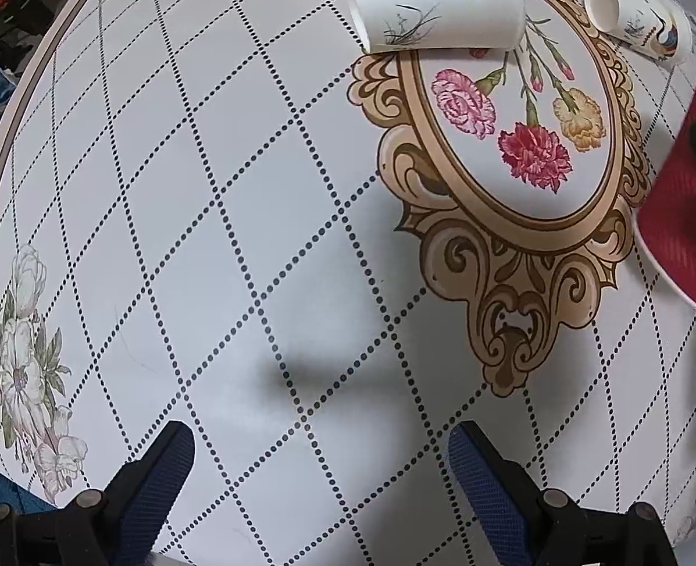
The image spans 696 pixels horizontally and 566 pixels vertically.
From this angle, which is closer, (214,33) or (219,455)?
(219,455)

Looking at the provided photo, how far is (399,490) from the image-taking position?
159 millimetres

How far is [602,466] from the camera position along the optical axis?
154mm

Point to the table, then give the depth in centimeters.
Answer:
(213,219), 17.3 centimeters

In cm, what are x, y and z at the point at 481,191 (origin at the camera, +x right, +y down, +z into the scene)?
(7.0, -4.9, 17.3)

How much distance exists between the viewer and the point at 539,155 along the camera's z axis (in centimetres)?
17.5

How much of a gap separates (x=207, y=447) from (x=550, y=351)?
0.19 metres

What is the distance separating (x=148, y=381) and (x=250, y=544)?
0.363 feet

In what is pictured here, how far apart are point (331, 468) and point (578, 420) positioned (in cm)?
14.2

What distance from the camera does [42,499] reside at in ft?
0.51

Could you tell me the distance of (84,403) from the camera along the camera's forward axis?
6.49 inches

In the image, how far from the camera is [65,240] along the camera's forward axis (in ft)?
0.57

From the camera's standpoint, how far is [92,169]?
6.99 inches

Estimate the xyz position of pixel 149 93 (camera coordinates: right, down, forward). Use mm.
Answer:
(-125, -128, 181)

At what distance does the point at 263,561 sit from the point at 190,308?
0.501ft

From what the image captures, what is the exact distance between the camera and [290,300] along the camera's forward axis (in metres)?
0.17
